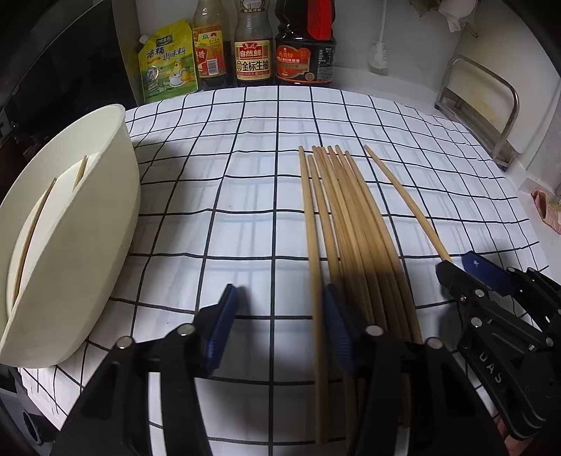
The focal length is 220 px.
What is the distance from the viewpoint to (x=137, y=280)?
0.129m

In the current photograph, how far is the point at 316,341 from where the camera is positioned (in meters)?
0.111

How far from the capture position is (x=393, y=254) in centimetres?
13.8

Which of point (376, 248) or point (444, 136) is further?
point (444, 136)

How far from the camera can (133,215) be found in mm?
135

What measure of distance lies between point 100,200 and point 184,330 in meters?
0.087

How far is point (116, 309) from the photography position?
0.114 meters

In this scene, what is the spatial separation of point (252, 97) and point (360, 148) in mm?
168

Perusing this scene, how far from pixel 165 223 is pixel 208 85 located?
0.302 meters

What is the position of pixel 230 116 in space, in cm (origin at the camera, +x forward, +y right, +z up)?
(24.9, -6.6, 15.8)

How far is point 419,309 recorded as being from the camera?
11.8cm

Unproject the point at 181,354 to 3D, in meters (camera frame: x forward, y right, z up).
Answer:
(0.061, -0.034, -0.041)

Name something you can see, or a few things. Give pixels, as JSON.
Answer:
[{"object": "seasoning pouch", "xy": [168, 63]}, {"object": "cream holder", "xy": [70, 239]}]

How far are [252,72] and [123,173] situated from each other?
11.38 inches

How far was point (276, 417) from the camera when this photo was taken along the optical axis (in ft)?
0.281

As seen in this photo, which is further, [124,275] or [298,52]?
[298,52]

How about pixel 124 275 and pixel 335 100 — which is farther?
pixel 335 100

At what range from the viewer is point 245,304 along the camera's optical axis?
4.87 inches
